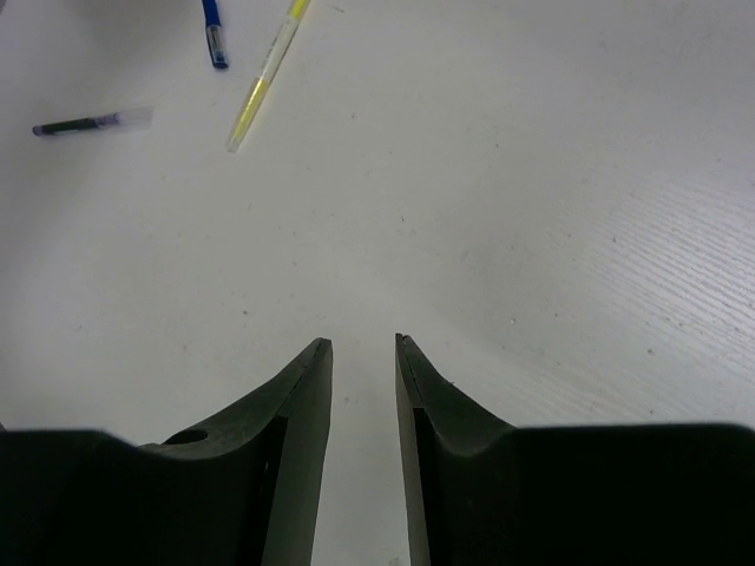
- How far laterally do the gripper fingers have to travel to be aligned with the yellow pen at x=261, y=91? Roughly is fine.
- Left 8 cm
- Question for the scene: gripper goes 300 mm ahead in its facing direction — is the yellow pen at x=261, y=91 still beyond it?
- No
